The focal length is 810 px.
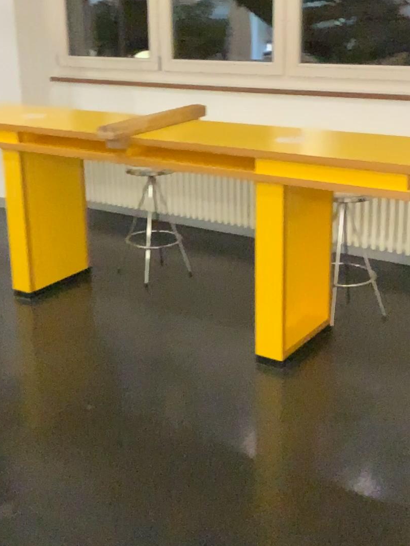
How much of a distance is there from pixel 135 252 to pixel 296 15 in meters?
1.63

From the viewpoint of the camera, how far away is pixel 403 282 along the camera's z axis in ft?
13.5

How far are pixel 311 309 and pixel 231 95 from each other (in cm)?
177

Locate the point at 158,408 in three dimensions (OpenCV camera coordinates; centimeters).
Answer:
(-17, 49, 302)

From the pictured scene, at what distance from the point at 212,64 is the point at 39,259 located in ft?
5.39

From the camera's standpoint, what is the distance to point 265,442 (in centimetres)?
280

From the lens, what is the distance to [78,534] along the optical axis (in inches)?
92.2

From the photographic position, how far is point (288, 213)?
319 cm

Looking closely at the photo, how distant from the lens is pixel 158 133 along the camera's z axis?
3421 millimetres

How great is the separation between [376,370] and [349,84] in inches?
69.5

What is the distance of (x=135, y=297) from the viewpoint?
13.2 feet

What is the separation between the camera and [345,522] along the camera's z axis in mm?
2387

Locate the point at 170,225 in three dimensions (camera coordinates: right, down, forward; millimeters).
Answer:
(-207, -284, 4821)

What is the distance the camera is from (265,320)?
3.29 metres

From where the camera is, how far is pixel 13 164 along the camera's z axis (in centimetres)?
399

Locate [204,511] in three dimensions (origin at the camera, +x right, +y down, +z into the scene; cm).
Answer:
(0, 69, 245)
